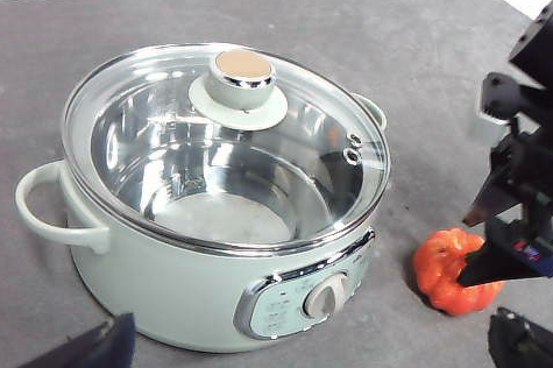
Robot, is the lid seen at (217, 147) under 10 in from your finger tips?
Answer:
Nope
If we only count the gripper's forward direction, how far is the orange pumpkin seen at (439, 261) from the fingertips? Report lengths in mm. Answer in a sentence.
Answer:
To be level with the orange pumpkin seen at (439, 261), the gripper must still advance 326 mm.
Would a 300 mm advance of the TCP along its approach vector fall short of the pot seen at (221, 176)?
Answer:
Yep
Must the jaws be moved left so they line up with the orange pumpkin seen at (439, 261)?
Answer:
Nope
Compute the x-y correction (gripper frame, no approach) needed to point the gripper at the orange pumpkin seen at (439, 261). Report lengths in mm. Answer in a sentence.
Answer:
To line the gripper up with the orange pumpkin seen at (439, 261) in its own frame, it should move 114 mm to the right and 133 mm down.
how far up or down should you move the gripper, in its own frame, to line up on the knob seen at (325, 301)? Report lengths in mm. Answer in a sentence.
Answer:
In the gripper frame, the vertical correction needed to align with the knob seen at (325, 301) is 118 mm down.
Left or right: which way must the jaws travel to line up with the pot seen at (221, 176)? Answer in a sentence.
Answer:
The lateral correction needed for the pot seen at (221, 176) is to the left.
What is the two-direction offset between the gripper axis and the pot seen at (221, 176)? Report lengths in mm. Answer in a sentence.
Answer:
The alignment correction needed for the pot seen at (221, 176) in gripper coordinates is 92 mm to the left and 70 mm down.
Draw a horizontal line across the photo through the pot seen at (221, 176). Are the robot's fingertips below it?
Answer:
Yep.
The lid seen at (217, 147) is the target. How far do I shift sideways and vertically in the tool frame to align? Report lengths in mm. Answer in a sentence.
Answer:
To line the gripper up with the lid seen at (217, 147) in its own frame, it should move 92 mm to the left and 38 mm down.
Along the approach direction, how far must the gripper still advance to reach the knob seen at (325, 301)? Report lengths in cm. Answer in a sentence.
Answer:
Along the tool axis, the knob seen at (325, 301) sits beyond the tool tip by 22.5 cm.
